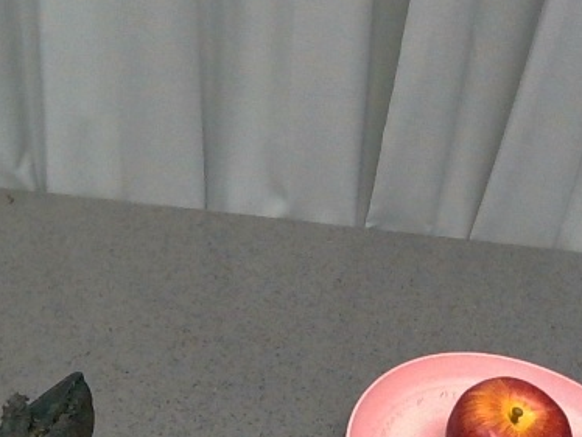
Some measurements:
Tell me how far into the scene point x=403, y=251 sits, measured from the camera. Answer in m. ~0.719 m
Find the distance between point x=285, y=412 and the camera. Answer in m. ~0.480 m
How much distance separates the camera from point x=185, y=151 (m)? ~0.759 m
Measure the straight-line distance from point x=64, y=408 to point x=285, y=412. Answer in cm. ~41.5 cm
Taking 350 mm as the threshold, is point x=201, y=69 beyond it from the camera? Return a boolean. True
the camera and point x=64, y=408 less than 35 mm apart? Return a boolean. False
